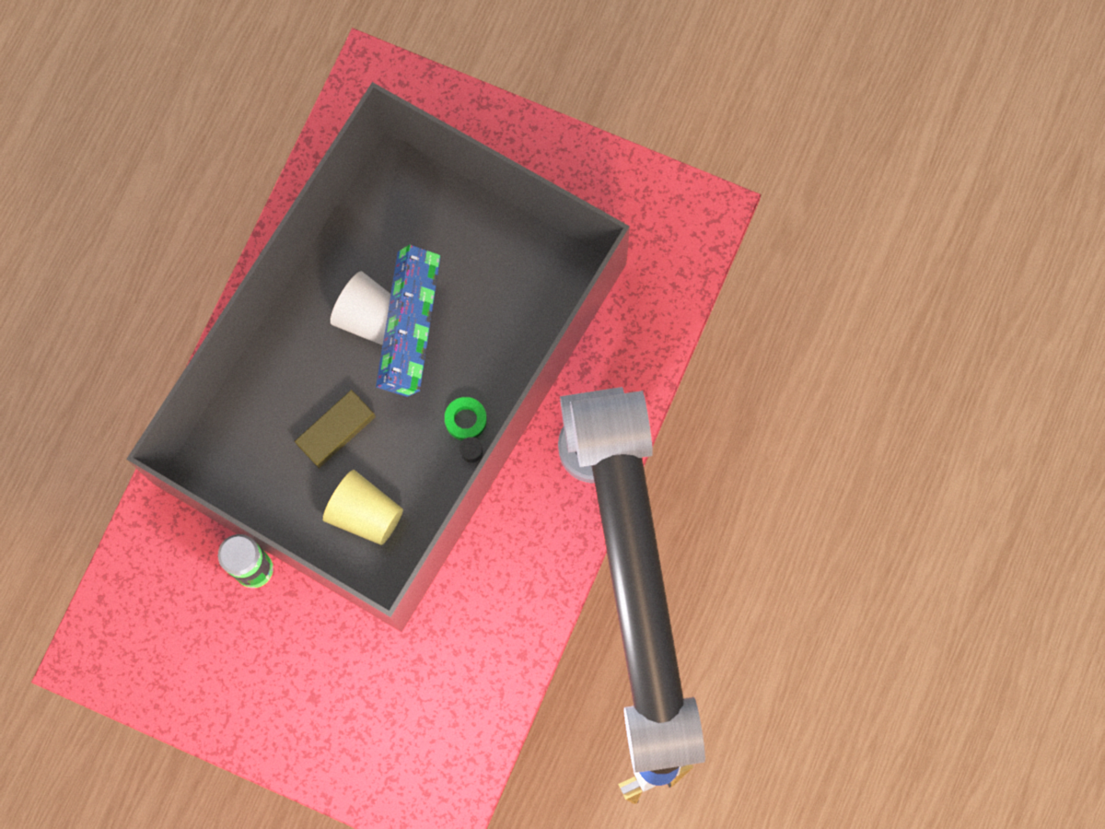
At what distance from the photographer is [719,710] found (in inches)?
128.64

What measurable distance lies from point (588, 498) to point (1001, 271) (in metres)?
1.077

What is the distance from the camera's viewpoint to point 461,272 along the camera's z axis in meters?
2.787

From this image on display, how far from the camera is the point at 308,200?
8.756 ft

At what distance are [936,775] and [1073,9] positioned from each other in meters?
1.370

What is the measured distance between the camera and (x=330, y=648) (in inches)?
105.31

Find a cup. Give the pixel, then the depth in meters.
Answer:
[362,509], 2.639 meters

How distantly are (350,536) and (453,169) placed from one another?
0.540 metres

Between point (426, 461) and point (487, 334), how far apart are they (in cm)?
19.8

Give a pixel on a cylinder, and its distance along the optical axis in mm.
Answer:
[471, 449], 2705 mm

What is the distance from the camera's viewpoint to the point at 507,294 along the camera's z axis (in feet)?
9.118

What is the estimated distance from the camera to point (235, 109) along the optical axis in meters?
3.508

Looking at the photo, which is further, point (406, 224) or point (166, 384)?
point (166, 384)

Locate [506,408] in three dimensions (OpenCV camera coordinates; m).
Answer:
(-0.063, -0.008, 2.743)

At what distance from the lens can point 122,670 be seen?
267.1cm

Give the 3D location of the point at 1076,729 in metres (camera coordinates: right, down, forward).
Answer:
(0.857, 0.514, 3.256)

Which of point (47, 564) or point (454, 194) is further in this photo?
point (47, 564)

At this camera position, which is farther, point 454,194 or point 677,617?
point 677,617

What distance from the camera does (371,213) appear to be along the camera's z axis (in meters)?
2.807
